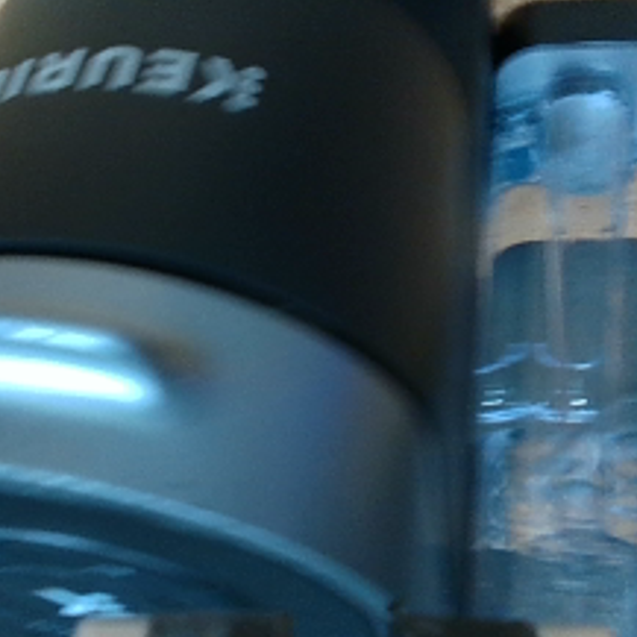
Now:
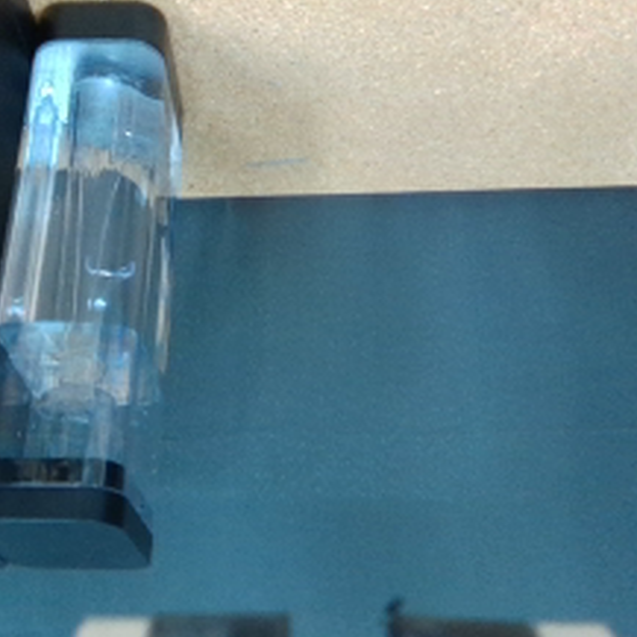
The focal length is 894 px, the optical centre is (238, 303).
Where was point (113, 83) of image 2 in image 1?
[609, 100]
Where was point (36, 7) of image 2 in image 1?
[501, 9]
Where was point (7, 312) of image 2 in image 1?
[500, 409]
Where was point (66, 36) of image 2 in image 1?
[544, 42]
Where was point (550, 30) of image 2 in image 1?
out of view
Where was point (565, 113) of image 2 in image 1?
out of view
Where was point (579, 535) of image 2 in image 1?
out of view
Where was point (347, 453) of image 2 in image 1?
out of view
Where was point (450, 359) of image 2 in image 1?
out of view
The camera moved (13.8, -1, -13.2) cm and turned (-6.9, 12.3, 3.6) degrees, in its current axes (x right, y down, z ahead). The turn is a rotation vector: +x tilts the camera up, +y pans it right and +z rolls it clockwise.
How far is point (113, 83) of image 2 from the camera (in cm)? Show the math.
In image 1: (609, 100)
Lens distortion: small
With the camera's turn undone = (609, 100) rotated by (6.9, -12.3, -3.6) degrees = (392, -18)
Disparity in x = 392 - 113 = 279 px
Pixels from centre = 392 - 238 = 154 px
Depth = (focal length × move right - pixels from centre × move ahead) / disparity = (894 × 13.8 - 154 × (-13.2)) / 279 = (12337.2 - (-2032.8)) / 279 = 14370 / 279 = 51.5 cm
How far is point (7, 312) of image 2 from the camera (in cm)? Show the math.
In image 1: (500, 409)
Lens distortion: small
With the camera's turn undone = (500, 409) rotated by (6.9, -12.3, -3.6) degrees = (303, 289)
Disparity in x = 303 - 7 = 296 px
Pixels from centre = 303 - 238 = 65 px
Depth = (focal length × move right - pixels from centre × move ahead) / disparity = (894 × 13.8 - 65 × (-13.2)) / 296 = (12337.2 - (-858)) / 296 = 13195.2 / 296 = 44.6 cm
